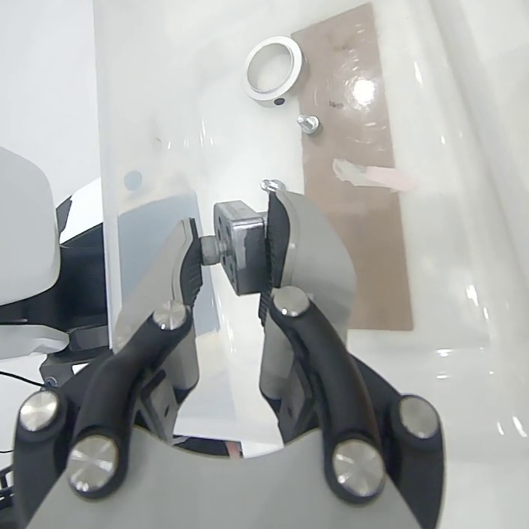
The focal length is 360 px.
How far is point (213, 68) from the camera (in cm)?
30.8
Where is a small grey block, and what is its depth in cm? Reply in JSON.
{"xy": [244, 250], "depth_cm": 11.8}
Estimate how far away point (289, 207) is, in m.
0.114
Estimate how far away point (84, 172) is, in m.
1.462
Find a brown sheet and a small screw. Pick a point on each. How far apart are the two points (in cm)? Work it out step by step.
Brown sheet: pixel (359, 215), depth ~ 23.4 cm
Small screw: pixel (309, 124), depth ~ 24.5 cm
Offset in the image plane ~ 6.8 cm
Depth offset = 24.5 - 23.4 = 1.1 cm
Total distance = sqrt(offset in the image plane**2 + depth offset**2) = sqrt(6.8**2 + 1.1**2) = 6.9 cm
